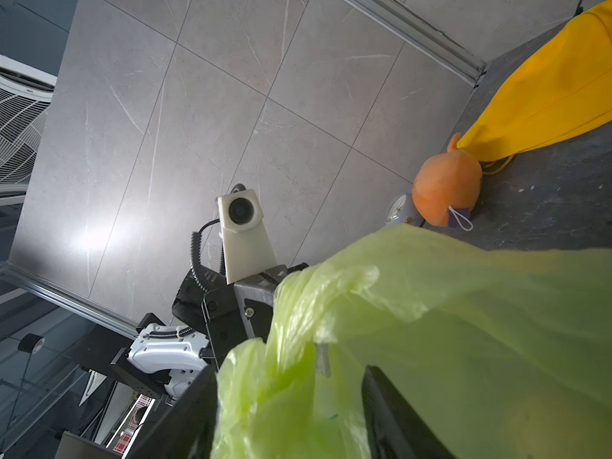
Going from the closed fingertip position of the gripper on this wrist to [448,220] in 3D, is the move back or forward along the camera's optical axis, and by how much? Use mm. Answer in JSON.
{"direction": "forward", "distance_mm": 307}

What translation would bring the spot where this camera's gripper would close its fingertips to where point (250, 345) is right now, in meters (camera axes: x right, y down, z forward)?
(-0.022, -0.001, 0.021)

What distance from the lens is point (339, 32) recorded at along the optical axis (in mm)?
633

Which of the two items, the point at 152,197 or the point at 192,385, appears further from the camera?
the point at 152,197

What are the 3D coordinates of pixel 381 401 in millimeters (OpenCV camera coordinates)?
(22, 47, 76)

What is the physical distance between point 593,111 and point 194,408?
0.467 m

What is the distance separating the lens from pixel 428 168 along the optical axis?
44.7 centimetres

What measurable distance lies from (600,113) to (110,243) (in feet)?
3.204

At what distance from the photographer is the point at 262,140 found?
2.191ft

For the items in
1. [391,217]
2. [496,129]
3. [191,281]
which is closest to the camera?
[191,281]

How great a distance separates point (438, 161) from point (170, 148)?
62.6 cm

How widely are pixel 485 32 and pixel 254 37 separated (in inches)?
19.97

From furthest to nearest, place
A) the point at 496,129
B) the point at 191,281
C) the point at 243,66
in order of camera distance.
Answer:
the point at 243,66, the point at 496,129, the point at 191,281

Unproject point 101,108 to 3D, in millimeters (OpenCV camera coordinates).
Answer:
(-526, -291, 638)

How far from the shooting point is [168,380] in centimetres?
43.3

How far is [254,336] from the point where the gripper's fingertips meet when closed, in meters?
0.102

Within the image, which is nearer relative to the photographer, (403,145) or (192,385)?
(192,385)

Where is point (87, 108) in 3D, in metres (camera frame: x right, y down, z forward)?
(-0.563, -0.290, 0.637)

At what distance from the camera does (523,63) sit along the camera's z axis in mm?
478

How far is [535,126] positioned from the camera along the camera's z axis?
36.9 centimetres

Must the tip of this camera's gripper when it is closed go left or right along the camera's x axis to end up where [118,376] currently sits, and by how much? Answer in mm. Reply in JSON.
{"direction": "left", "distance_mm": 319}

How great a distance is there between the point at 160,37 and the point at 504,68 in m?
0.766

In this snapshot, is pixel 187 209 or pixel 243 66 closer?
pixel 243 66

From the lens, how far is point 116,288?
0.722m

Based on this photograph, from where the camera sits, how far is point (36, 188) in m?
0.665

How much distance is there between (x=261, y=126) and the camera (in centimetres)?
66.2

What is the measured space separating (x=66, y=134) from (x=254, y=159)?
0.495 m
